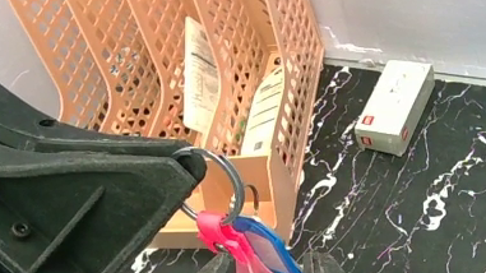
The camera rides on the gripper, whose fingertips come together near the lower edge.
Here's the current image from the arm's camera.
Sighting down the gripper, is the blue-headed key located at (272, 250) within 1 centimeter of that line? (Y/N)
N.

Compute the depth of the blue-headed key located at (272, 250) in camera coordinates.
About 18.5 centimeters.

